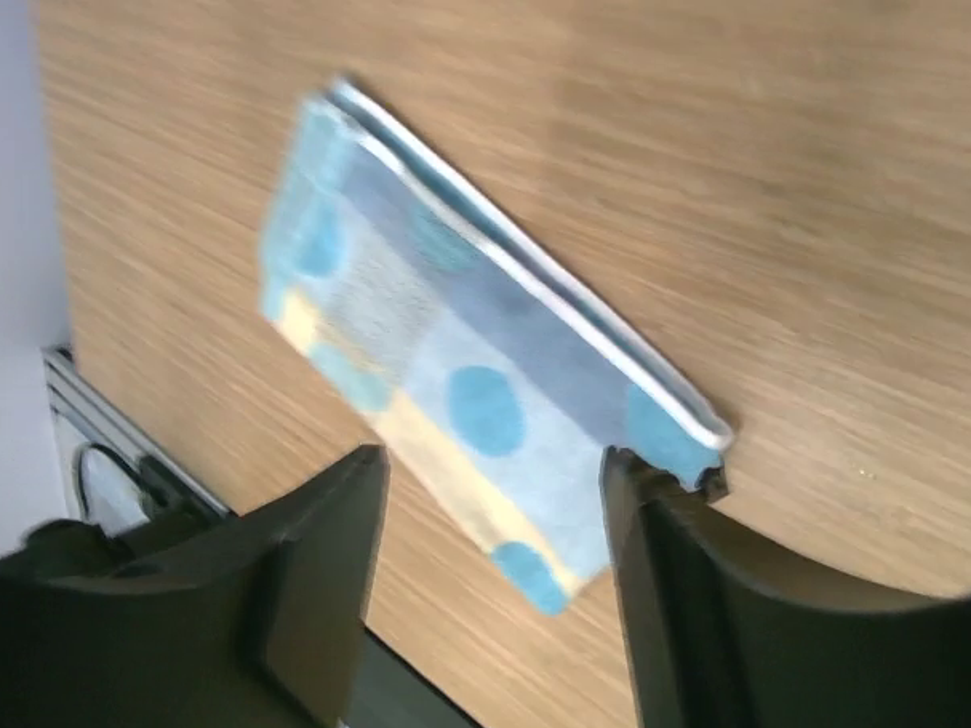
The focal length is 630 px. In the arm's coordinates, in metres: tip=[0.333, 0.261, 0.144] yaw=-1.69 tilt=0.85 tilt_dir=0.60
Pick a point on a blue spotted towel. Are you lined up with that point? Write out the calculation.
Blue spotted towel: at (495, 375)
Spot straight below the gripper: (688, 360)
Gap right in the image ≈ -0.085 m
Gap up in the image ≈ -0.016 m
Image right, in the arm's axes = (cos(yaw), sin(yaw)) = (cos(-1.69), sin(-1.69)) = (-0.119, -0.993)
Image up, in the arm's axes = (-sin(yaw), cos(yaw)) = (0.993, -0.119)
Move = gap right × image right + gap up × image up = -0.085 × (-0.119, -0.993) + (-0.016) × (0.993, -0.119) = (-0.006, 0.086) m
Target = tip + move = (0.333, 0.261) + (-0.006, 0.086) = (0.327, 0.347) m
Length of the move = √((-0.006)² + 0.086²) = 0.086 m
Lined up (within 0.02 m)? 0.086 ≥ 0.02, so no
